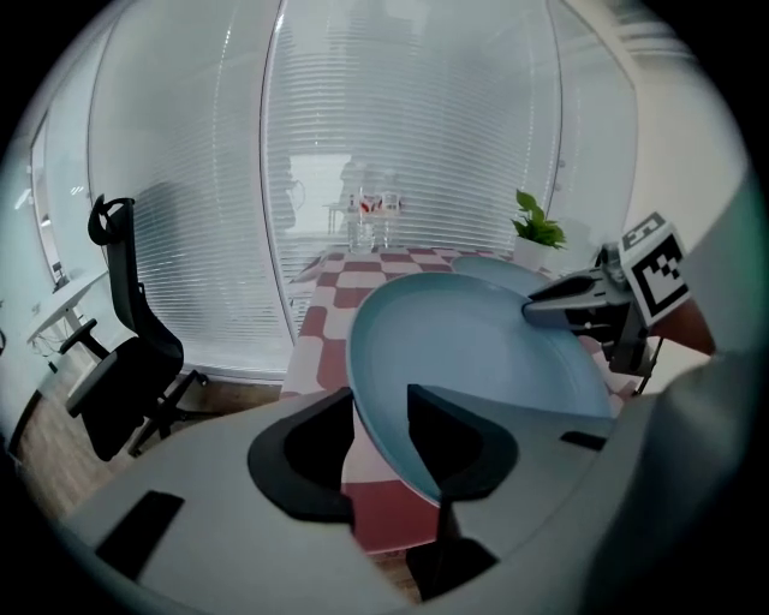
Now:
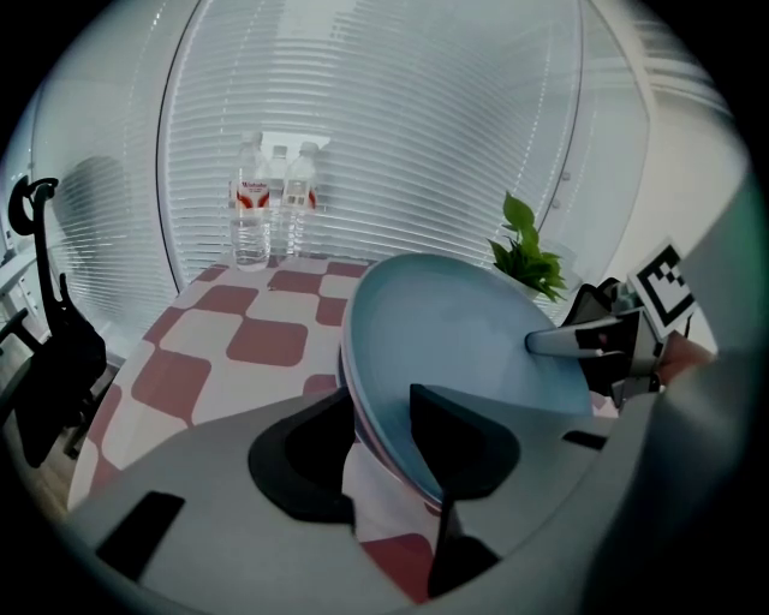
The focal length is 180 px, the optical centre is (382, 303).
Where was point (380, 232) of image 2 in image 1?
[435, 225]
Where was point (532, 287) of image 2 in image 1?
[543, 244]
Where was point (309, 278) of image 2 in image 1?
[402, 256]
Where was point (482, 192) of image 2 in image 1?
[500, 188]
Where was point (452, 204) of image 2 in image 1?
[481, 200]
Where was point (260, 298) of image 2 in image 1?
[384, 265]
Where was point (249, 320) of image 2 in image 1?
[388, 273]
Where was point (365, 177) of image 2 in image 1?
[423, 189]
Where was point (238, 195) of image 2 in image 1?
[360, 203]
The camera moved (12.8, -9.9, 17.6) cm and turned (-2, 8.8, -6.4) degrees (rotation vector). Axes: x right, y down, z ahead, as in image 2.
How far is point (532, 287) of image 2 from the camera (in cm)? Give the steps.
Match in image 1: (543, 244)
Lens distortion: too large to triangulate
Estimated depth: about 25.8 cm
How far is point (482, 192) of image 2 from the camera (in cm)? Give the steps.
Match in image 1: (500, 188)
Lens distortion: too large to triangulate
Estimated depth: about 40.0 cm
